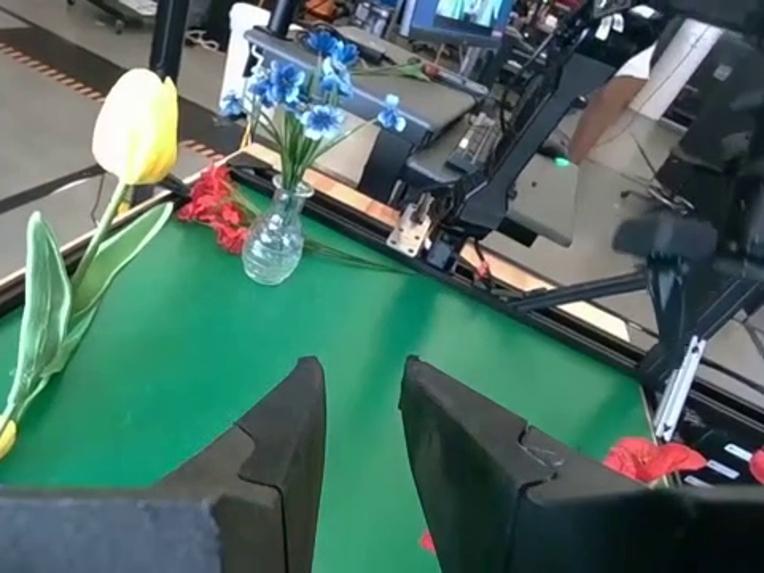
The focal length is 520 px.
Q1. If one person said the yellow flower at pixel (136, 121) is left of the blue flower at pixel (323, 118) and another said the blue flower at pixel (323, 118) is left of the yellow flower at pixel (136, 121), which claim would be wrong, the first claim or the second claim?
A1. the second claim

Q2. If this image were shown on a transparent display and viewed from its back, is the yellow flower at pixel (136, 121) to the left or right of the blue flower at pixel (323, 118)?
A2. right

